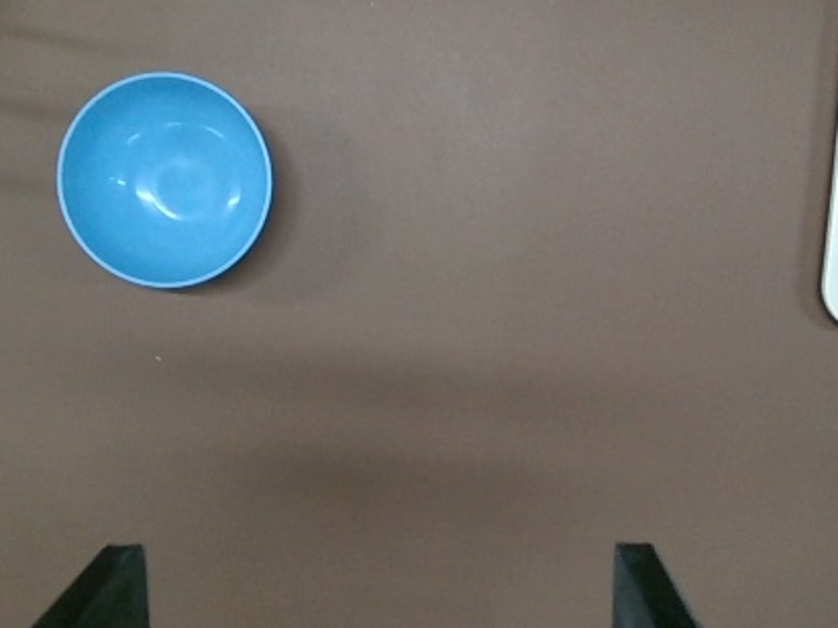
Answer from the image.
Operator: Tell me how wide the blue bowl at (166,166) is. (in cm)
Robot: 13.3 cm.
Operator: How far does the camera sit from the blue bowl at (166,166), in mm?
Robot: 528 mm.
